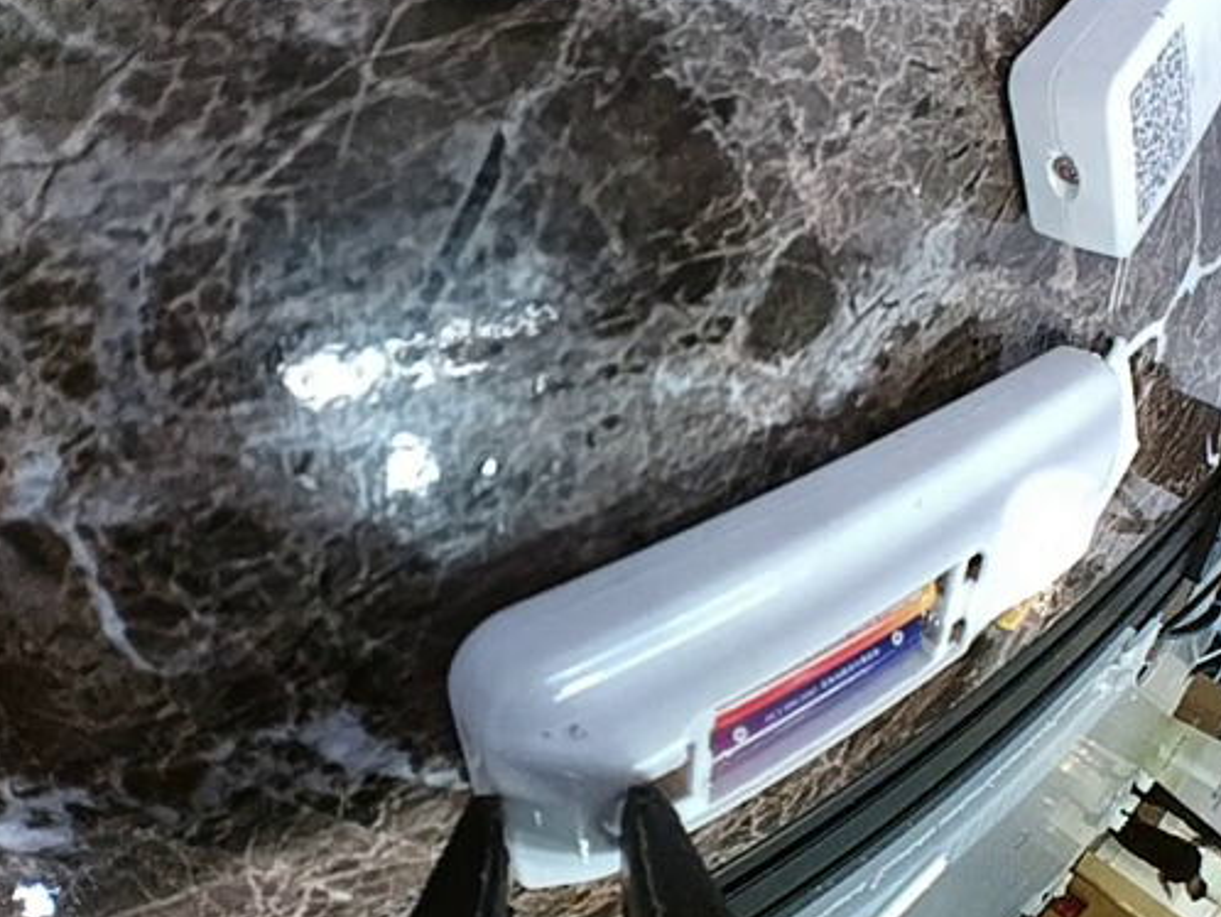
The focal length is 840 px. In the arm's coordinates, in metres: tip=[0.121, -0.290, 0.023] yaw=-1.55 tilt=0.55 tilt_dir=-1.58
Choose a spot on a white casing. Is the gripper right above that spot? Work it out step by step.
White casing: at (594, 687)
Spot straight below the gripper: (498, 736)
Offset right in the picture ≈ 0.005 m
Offset up in the picture ≈ 0.021 m
Picture right, in the arm's axes = (cos(yaw), sin(yaw)) = (cos(-1.55), sin(-1.55)) = (0.021, -1.000)
Picture up, in the arm's axes = (-sin(yaw), cos(yaw)) = (1.000, 0.021)
Move = offset right × picture right + offset up × picture up = 0.005 × (0.021, -1.000) + 0.021 × (1.000, 0.021) = (0.021, -0.005) m
Target = tip + move = (0.121, -0.290) + (0.021, -0.005) = (0.142, -0.295) m
Length of the move = √(0.021² + (-0.005)²) = 0.022 m
Lined up (within 0.02 m)? 0.022 ≥ 0.02, so no
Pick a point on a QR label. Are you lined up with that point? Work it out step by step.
QR label: at (1160, 104)
Spot straight below the gripper: (498, 736)
Offset right in the picture ≈ 0.115 m
Offset up in the picture ≈ 0.081 m
Picture right, in the arm's axes = (cos(yaw), sin(yaw)) = (cos(-1.55), sin(-1.55)) = (0.021, -1.000)
Picture up, in the arm's axes = (-sin(yaw), cos(yaw)) = (1.000, 0.021)
Move = offset right × picture right + offset up × picture up = 0.115 × (0.021, -1.000) + 0.081 × (1.000, 0.021) = (0.083, -0.113) m
Target = tip + move = (0.121, -0.290) + (0.083, -0.113) = (0.204, -0.403) m
Length of the move = √(0.083² + (-0.113)²) = 0.140 m
Lined up (within 0.02 m)? 0.140 ≥ 0.02, so no
